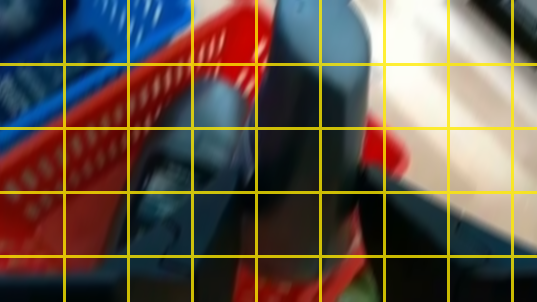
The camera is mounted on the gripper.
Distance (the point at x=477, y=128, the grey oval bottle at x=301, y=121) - 10 in
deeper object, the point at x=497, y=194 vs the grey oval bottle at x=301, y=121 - the point at x=497, y=194
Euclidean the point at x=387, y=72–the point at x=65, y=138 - 8 in
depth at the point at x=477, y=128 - 12 in
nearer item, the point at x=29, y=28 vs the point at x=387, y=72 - the point at x=29, y=28
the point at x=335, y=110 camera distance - 3 in
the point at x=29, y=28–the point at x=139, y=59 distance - 3 in
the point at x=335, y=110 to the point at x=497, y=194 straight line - 10 in
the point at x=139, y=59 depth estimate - 7 in
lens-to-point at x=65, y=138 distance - 6 in
